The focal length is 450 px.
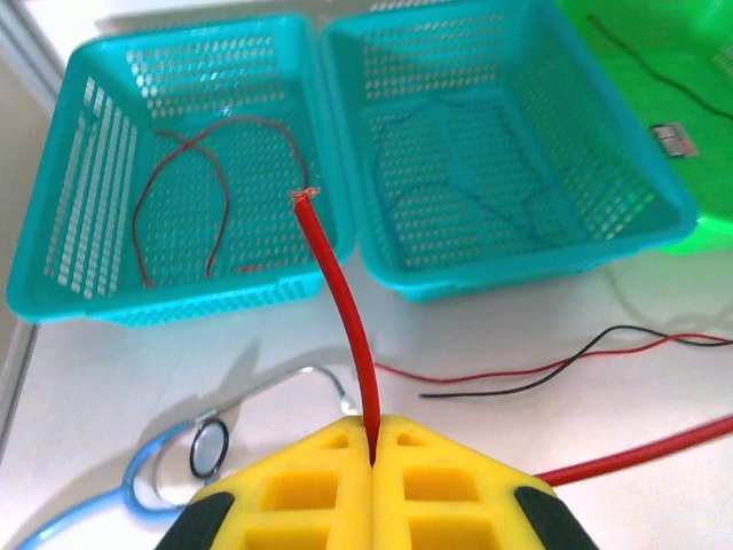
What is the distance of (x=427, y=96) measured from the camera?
1.860ft

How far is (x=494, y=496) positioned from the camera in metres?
0.062

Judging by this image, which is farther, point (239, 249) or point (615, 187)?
point (239, 249)

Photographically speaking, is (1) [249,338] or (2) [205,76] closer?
(1) [249,338]

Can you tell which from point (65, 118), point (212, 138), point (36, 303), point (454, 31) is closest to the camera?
point (36, 303)

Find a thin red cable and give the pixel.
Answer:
[344, 298]

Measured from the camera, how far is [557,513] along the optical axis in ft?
0.190

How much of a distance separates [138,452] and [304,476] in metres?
0.358

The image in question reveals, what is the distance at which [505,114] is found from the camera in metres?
0.549

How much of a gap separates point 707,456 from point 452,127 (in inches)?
16.05

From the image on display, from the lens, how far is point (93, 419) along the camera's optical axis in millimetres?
385

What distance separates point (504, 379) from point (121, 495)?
1.060ft

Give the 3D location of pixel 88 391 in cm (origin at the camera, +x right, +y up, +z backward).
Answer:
(-24.9, -10.4, -39.8)

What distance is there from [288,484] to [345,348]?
34.0 centimetres

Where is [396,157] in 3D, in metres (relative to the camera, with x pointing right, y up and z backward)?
(0.034, 0.135, -0.522)

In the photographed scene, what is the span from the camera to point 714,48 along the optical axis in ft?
1.867

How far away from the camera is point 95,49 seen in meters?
0.486

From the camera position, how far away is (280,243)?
0.469m
